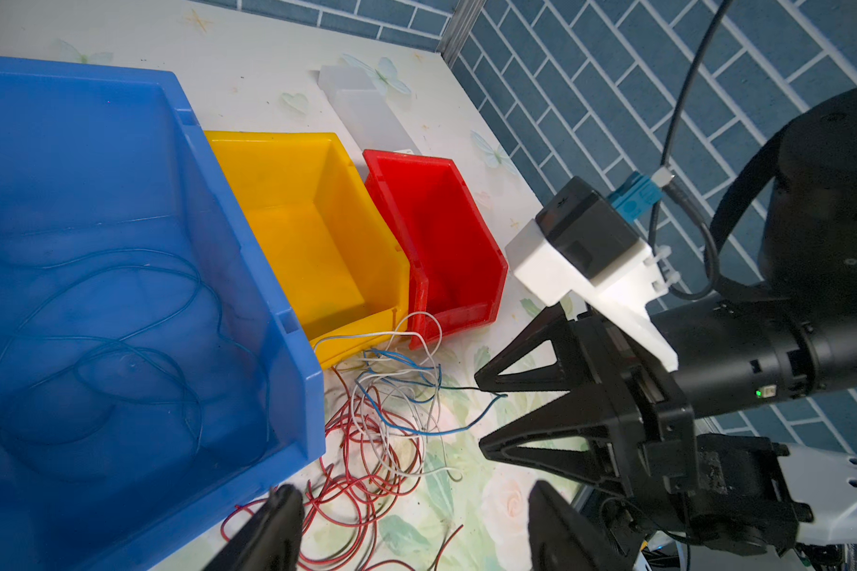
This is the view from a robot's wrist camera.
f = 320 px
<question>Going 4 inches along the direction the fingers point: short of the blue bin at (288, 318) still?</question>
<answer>no</answer>
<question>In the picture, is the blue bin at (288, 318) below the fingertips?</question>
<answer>No</answer>
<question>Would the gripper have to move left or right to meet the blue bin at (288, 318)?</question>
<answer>Left!</answer>
